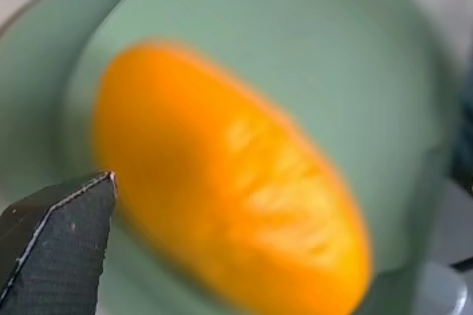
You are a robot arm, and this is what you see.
physical length of the fruit (cm) ... 9.8
the fruit width (real) (cm) ... 5.7
the fruit depth (cm) ... 14.6
